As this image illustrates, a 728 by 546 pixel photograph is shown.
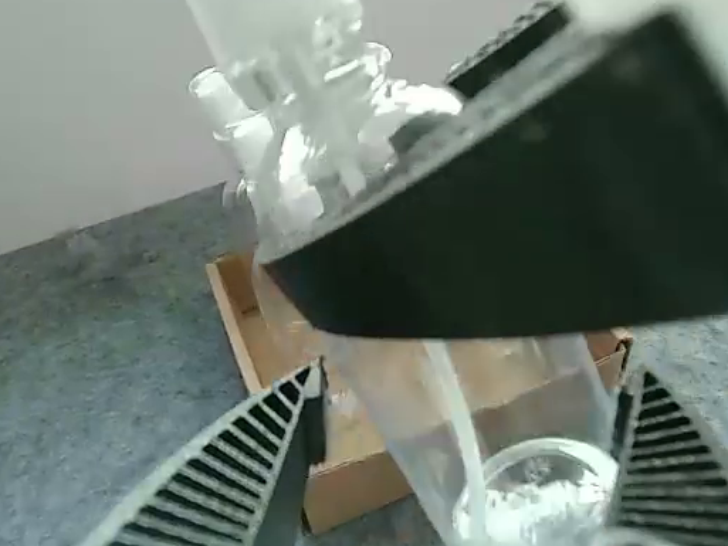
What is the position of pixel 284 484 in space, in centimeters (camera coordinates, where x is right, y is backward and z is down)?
(-1.3, -10.1, 3.3)

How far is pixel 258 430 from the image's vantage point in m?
0.11

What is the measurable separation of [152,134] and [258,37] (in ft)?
1.30

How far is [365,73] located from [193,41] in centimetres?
37.6

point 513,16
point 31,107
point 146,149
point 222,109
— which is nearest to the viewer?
point 222,109

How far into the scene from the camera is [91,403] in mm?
322

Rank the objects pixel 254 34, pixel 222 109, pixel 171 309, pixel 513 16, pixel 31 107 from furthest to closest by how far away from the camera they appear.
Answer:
pixel 513 16, pixel 31 107, pixel 171 309, pixel 222 109, pixel 254 34

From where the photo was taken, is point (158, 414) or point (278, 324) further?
point (158, 414)

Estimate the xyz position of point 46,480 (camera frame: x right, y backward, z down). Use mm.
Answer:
(-144, -291, 94)

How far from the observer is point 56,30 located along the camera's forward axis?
1.260 ft

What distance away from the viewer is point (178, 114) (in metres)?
0.44

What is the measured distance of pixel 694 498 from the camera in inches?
3.23

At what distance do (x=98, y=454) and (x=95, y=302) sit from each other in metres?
0.11

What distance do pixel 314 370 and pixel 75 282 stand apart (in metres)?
0.32

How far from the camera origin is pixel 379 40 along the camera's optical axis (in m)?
0.46

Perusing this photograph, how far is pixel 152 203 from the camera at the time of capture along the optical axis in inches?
18.42

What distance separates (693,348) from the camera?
0.980 feet

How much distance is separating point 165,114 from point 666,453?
0.41 metres

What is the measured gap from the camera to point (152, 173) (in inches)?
17.99

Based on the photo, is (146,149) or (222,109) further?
(146,149)

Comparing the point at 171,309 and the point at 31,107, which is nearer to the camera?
the point at 171,309

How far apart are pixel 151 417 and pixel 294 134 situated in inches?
10.34

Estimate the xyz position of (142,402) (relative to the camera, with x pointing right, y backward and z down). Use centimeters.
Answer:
(-11.0, -31.8, 6.4)
